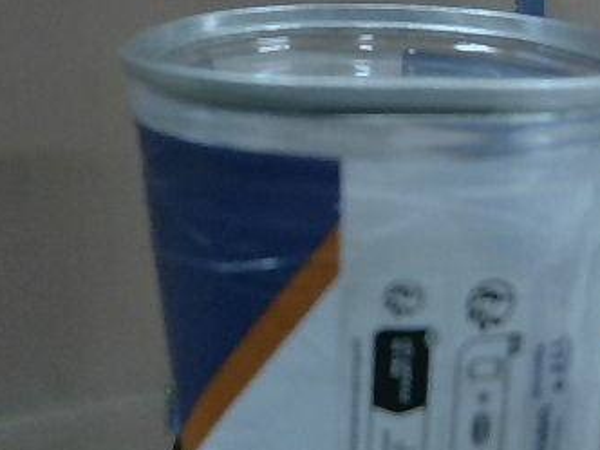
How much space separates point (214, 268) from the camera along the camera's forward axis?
115 millimetres

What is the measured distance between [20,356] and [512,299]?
0.521ft

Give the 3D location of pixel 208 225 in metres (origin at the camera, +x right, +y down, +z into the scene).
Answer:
(-0.012, 0.000, 0.114)

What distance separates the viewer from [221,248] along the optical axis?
113mm

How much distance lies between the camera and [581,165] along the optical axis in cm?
12.9

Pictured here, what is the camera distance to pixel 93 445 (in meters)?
0.239

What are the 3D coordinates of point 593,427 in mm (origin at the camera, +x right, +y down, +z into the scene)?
(44, 31, 129)

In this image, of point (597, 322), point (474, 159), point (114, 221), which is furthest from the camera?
point (114, 221)

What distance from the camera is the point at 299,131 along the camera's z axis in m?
0.104

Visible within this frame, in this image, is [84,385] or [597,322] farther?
[84,385]

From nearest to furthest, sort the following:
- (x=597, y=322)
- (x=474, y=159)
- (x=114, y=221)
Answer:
(x=474, y=159) → (x=597, y=322) → (x=114, y=221)

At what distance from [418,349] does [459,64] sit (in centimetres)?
9.6

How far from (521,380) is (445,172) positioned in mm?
30

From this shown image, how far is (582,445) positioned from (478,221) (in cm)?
4.0

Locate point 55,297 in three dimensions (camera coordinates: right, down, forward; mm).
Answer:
(-65, 19, 228)

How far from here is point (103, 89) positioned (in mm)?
219

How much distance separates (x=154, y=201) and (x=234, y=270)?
2.0 cm

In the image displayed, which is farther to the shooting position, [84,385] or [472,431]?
[84,385]

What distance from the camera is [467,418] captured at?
112mm

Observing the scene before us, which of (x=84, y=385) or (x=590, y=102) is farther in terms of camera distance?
(x=84, y=385)

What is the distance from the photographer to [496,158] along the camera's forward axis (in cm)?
10.9

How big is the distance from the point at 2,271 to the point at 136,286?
3.5 cm

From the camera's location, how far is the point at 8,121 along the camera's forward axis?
0.215 m
